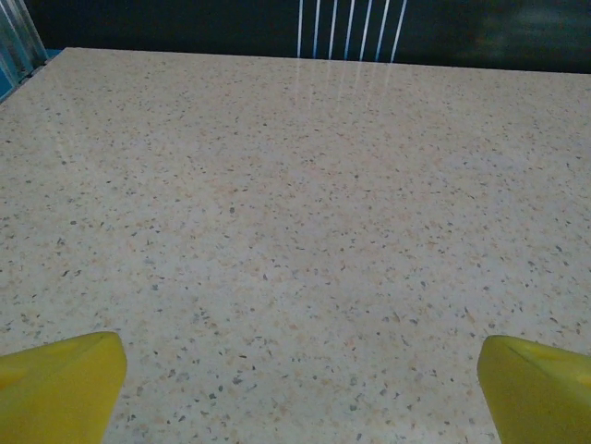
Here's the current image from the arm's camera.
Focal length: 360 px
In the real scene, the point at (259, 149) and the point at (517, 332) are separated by 211 mm, point to point.
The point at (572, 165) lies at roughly 291 mm from the camera.
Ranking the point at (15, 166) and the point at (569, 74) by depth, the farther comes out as the point at (569, 74).
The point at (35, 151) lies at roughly 276 mm from the camera.
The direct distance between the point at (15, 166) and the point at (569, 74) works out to 562 mm.
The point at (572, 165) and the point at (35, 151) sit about 429 mm from each other.
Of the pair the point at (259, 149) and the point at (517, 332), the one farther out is the point at (259, 149).
